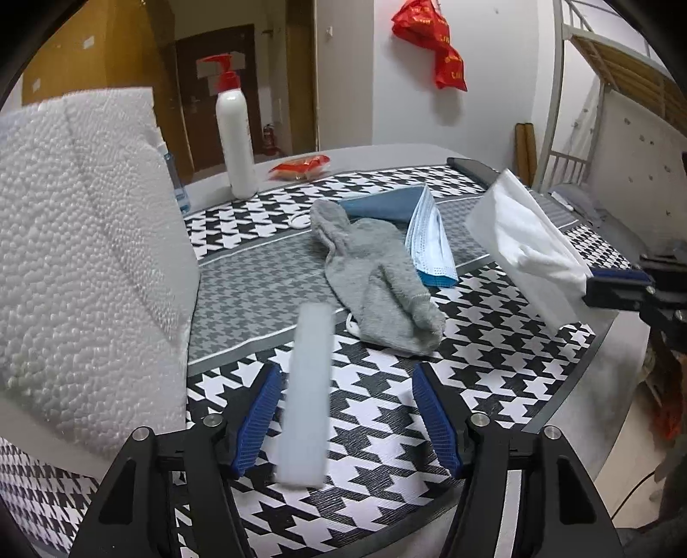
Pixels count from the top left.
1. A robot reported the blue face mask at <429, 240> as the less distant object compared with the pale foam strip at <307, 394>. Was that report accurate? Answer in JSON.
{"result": "no"}
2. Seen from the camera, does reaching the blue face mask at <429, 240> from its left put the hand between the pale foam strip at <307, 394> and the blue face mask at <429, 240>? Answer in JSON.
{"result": "yes"}
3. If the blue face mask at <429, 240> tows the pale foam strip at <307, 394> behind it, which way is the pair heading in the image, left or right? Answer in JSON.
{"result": "right"}
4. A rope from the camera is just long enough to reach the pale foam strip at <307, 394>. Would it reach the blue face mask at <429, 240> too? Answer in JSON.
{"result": "no"}
